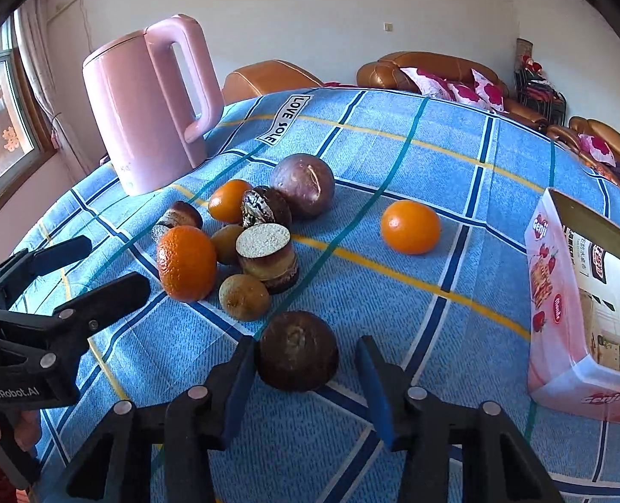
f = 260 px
**Less than 7 cm between the lens and the dark fruit at (298, 350)?**
No.

**So which is further, point (459, 135) or point (267, 377)? Reply in plain English.**
Between point (459, 135) and point (267, 377), the object deeper in the scene is point (459, 135).

**In this image, which is closer: point (260, 146) or point (287, 301)? Reply in plain English.**
Between point (260, 146) and point (287, 301), the one that comes first in depth is point (287, 301).

**Find the depth of point (304, 328). Reply in plain English.**
Point (304, 328) has a depth from the camera of 10.7 cm.

